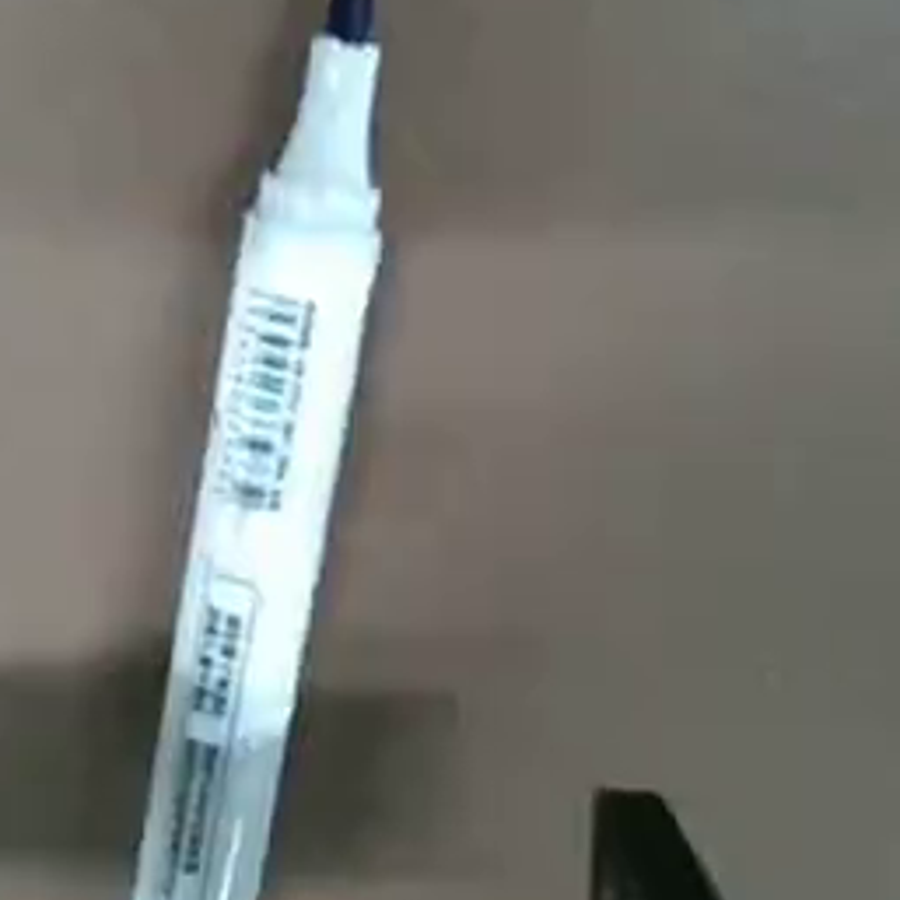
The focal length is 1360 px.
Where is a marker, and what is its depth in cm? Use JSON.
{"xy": [306, 278], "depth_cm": 14.8}
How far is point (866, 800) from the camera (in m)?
0.176
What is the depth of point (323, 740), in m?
0.171
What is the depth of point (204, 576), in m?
0.156
